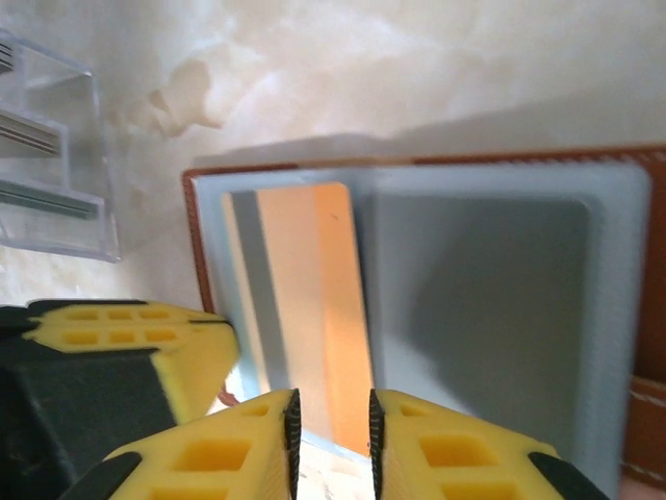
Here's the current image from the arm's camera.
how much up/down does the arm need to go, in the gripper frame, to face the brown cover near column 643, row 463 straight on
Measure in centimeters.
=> down: 1.1
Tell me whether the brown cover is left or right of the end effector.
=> right
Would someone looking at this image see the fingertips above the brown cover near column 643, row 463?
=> yes
